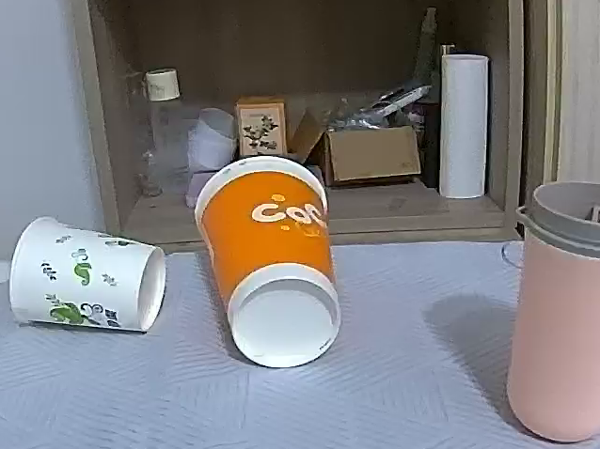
[request] If the gripper drifted off the orange cup and ended up over the pink tumbler, which way did it drift, left or right?
[reply] Right
[request] To crop this photo so the orange cup is cut out but the pink tumbler stays in, which side should be trimmed: right or left?
[reply] Left
